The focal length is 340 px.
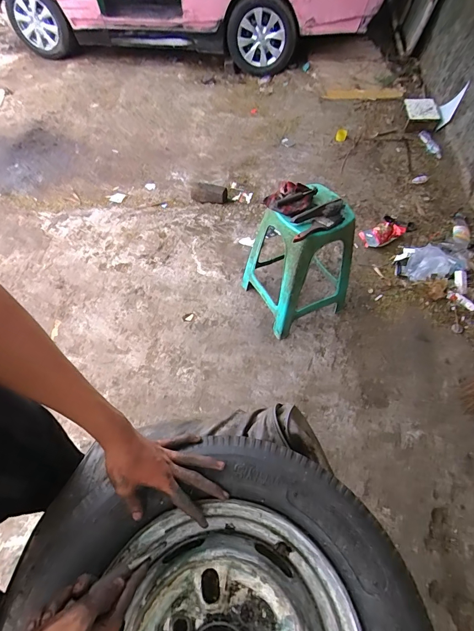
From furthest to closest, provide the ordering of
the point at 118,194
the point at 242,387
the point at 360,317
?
the point at 118,194, the point at 360,317, the point at 242,387

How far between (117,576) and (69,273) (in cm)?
142.3

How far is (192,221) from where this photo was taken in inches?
73.89

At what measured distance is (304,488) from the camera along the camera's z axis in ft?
1.535

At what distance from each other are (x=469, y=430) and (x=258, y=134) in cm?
206.6

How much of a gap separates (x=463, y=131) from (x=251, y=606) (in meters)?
2.503

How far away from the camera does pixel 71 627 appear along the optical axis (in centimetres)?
31.6

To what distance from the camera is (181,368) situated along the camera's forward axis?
4.263ft

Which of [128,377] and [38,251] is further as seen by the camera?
[38,251]

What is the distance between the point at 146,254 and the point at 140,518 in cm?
134.2

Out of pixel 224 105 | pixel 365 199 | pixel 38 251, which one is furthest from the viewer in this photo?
pixel 224 105

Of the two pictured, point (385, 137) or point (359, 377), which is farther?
point (385, 137)

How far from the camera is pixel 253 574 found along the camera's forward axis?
0.428m

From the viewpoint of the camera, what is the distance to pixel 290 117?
2449 millimetres

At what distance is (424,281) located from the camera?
57.23 inches

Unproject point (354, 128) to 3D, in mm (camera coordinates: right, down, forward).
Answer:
(800, -1278, 2354)

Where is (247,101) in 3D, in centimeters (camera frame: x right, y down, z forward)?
(7.5, -150.7, 242.0)

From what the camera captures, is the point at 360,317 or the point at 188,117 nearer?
the point at 360,317

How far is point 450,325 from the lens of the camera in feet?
4.616

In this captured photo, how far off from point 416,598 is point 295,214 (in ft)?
3.086

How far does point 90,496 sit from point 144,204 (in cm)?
181.3

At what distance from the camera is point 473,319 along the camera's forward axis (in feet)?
4.630

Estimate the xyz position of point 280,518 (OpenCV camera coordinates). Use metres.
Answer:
(0.058, 0.271, 0.460)
